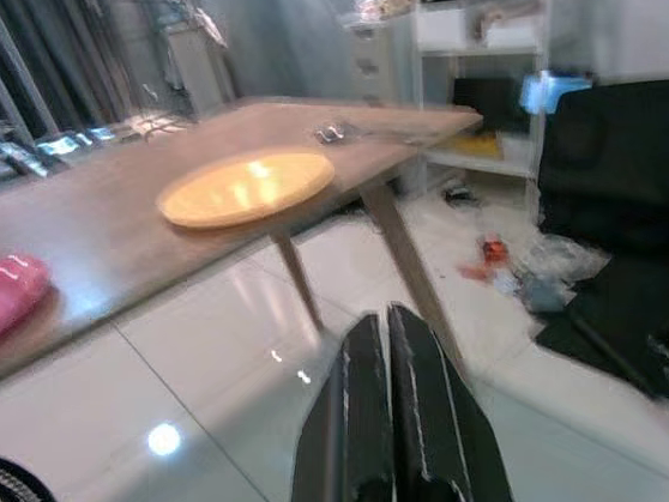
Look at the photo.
[request] Determine whether point [438, 470] is positioned at a distance of less than 2 in from the camera.
[reply] no
[request] Determine whether point [190, 181] is positioned at a distance of less than 50 in from the camera.
[reply] yes
[request] Determine whether point [371, 171] is positioned at a distance of less than 10 in from the camera.
[reply] no
[request] Determine whether point [638, 400] is positioned at a distance of less than 56 in from the camera.
[reply] yes
[request] Determine whether point [109, 179] is positioned at a distance of less than 40 in from the camera.
[reply] yes
[request] Determine whether point [407, 315] is positioned at a distance of less than 2 in from the camera.
[reply] no
